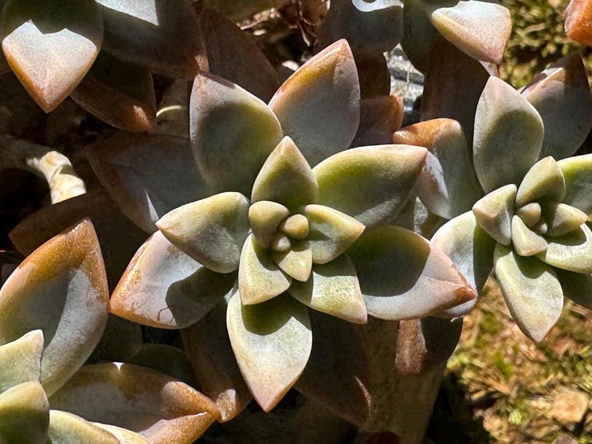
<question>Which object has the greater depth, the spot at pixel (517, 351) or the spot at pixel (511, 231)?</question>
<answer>spot at pixel (517, 351)</answer>
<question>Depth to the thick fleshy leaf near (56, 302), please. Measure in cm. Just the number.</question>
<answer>29.6</answer>
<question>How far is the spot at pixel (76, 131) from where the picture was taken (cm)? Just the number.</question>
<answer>40.2</answer>
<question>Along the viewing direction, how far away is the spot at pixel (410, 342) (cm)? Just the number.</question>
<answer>32.5</answer>
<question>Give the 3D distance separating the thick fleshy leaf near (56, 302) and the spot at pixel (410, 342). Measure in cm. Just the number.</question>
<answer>6.7</answer>
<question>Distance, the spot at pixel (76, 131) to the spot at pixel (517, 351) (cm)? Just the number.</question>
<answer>14.3</answer>
